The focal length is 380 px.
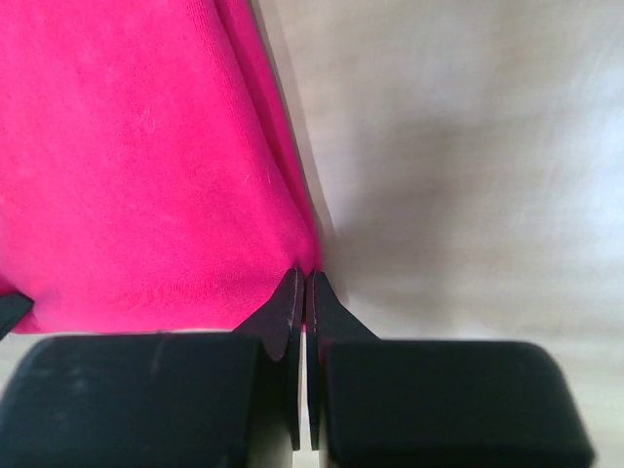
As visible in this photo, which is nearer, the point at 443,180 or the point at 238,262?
the point at 443,180

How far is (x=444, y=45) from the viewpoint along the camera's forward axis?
0.106 m

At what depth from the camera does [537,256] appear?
0.118m

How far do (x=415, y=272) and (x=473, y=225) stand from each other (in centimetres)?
2.6

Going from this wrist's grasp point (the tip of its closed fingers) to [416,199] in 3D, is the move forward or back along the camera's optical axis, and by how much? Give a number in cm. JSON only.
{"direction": "back", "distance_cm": 2.3}

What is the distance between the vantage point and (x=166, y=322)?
0.638 ft

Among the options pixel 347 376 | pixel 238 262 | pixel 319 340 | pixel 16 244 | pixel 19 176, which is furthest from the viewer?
pixel 16 244

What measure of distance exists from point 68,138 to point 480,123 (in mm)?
168

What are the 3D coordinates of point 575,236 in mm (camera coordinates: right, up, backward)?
(77, -1, -111)

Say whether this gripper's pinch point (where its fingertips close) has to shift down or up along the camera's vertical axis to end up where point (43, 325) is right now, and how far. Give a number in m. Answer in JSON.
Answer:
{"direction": "down", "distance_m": 0.041}

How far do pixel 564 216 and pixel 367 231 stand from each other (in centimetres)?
6.1

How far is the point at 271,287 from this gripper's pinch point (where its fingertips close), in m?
0.017

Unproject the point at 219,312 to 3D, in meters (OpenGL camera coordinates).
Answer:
(-0.043, -0.036, -0.176)

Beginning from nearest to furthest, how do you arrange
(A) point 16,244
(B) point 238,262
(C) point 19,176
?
1. (B) point 238,262
2. (C) point 19,176
3. (A) point 16,244

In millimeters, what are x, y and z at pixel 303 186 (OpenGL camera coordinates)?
(-4, 17, -141)

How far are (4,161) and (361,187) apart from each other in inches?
7.21

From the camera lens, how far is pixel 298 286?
0.123 metres

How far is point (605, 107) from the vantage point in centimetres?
9.7

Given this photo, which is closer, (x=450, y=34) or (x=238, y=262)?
(x=450, y=34)

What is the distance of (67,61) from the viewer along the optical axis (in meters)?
0.151

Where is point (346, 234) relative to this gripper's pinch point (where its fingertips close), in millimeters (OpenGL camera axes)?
(15, 18, 8)

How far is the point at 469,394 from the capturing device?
0.031 meters

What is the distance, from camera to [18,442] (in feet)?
0.095

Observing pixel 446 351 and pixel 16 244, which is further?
pixel 16 244

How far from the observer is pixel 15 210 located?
0.671 feet

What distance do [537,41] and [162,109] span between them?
12.4 centimetres

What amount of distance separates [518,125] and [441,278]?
0.055 metres
